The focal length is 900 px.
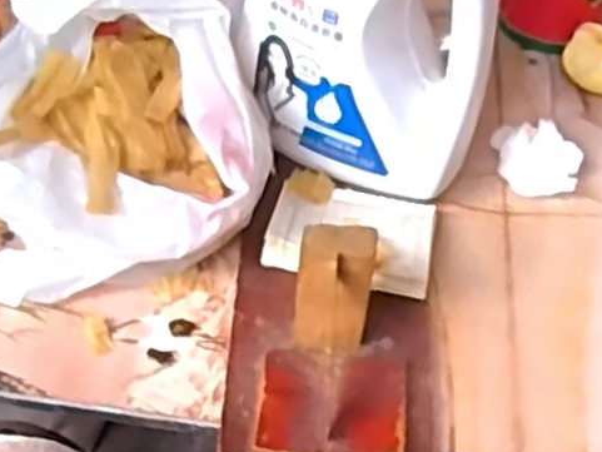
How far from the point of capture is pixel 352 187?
60.7 cm

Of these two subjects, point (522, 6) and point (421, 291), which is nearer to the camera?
point (421, 291)

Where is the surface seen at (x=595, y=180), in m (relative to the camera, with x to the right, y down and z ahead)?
(0.208, -0.032, 0.650)

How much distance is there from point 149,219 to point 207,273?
0.080 meters

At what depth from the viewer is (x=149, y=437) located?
3.442ft

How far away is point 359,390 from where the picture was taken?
49.9 cm

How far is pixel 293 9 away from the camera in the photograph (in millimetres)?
530

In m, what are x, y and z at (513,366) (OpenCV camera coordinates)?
(0.128, 0.085, 0.549)

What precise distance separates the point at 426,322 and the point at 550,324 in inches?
3.09

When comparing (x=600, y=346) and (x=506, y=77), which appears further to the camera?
(x=506, y=77)

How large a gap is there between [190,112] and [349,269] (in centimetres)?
13.9

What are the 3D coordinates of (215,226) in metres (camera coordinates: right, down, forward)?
(-0.048, 0.000, 0.504)

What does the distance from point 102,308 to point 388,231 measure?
0.618ft

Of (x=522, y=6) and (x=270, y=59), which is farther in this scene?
(x=522, y=6)

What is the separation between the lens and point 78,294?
0.550 m

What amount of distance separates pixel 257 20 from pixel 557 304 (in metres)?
0.261

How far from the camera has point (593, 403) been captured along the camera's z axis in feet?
1.755

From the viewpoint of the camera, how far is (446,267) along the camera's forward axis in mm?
593

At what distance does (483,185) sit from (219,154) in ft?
0.712

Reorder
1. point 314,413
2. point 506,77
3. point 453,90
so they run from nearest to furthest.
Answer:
point 314,413, point 453,90, point 506,77

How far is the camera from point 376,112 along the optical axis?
0.562 m

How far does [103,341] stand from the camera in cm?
54.5

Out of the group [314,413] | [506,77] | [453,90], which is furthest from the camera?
[506,77]
